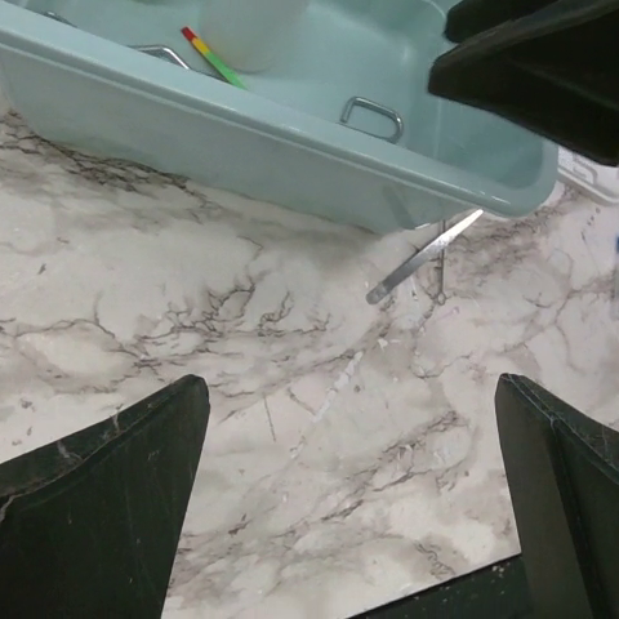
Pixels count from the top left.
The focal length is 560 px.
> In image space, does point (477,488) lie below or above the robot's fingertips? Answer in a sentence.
Point (477,488) appears below the robot's fingertips in the photo.
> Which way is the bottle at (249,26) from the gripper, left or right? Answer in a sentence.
To bring the tool in line with the bottle at (249,26), nudge it left.
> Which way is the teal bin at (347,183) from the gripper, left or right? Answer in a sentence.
To bring the tool in line with the teal bin at (347,183), nudge it left.
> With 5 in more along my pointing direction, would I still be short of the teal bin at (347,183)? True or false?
True
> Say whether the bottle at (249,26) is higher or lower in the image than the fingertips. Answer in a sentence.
In the image, the bottle at (249,26) appears higher than the fingertips.
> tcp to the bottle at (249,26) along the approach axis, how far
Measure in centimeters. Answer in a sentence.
The forward offset of the bottle at (249,26) from the gripper's fingertips along the tool axis is 27.2 cm.
